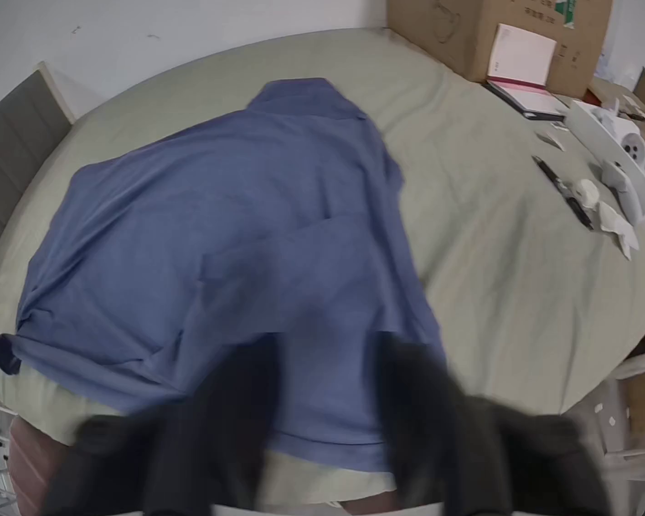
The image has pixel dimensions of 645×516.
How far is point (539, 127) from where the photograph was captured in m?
0.33

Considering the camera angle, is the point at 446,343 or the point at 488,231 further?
the point at 488,231

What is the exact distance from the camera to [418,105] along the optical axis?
369 millimetres

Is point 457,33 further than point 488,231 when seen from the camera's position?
Yes

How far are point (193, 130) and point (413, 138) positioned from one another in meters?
0.38

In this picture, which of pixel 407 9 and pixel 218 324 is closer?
pixel 218 324

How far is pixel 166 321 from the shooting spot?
22.8cm

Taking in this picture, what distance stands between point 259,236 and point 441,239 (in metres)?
0.19

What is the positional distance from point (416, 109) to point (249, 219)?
32.4cm

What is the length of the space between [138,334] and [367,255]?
0.25m

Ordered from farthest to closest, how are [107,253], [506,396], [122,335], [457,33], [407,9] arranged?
[407,9]
[457,33]
[107,253]
[122,335]
[506,396]

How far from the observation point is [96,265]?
0.27m

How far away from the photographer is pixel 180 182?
1.076ft

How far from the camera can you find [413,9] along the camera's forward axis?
0.51m

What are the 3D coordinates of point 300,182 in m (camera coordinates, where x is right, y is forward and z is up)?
(-0.027, 0.297, 0.089)

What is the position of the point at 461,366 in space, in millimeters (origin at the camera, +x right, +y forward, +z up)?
(113, 182, -91)

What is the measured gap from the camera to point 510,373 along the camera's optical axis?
171 millimetres

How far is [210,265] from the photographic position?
9.94 inches

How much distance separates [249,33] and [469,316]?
3.597ft

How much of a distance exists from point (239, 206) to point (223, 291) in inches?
4.22

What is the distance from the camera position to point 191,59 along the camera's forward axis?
2.387 ft

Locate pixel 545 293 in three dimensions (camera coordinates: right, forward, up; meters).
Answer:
(0.224, 0.197, -0.043)

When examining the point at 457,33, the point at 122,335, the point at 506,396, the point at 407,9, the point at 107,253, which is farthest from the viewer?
the point at 407,9
